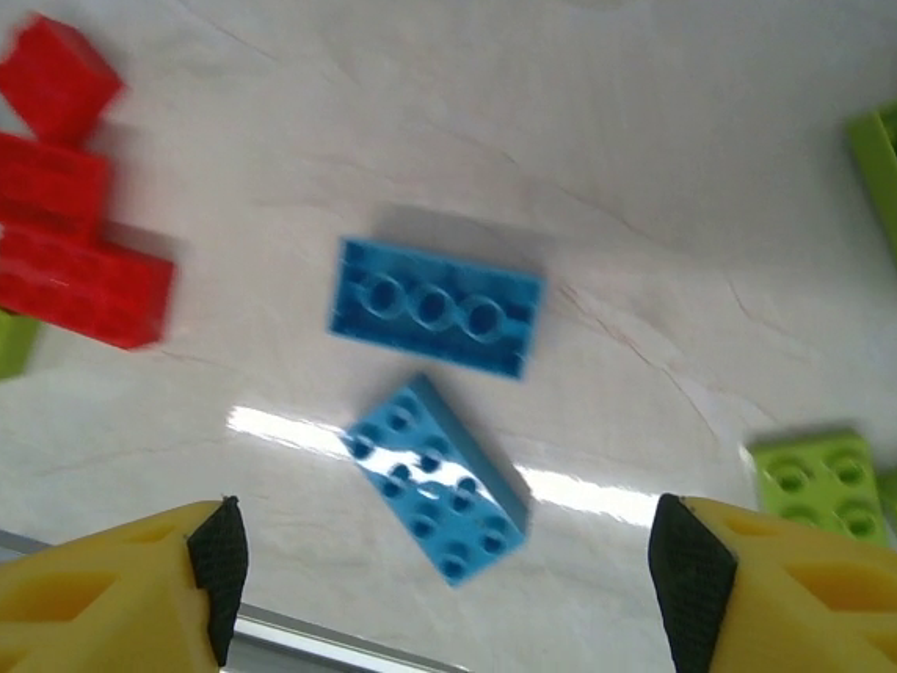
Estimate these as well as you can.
The red block at <52, 77> is at a depth of 21.2 centimetres.
The blue block at <410, 300> is approximately 3.1 centimetres in width.
The maximum extent of the blue block at <410, 300> is roughly 6.2 centimetres.
The distance separating the blue block at <410, 300> and the red block at <52, 77> is roughly 14.8 centimetres.
The blue block at <410, 300> appears at a camera distance of 19.2 centimetres.
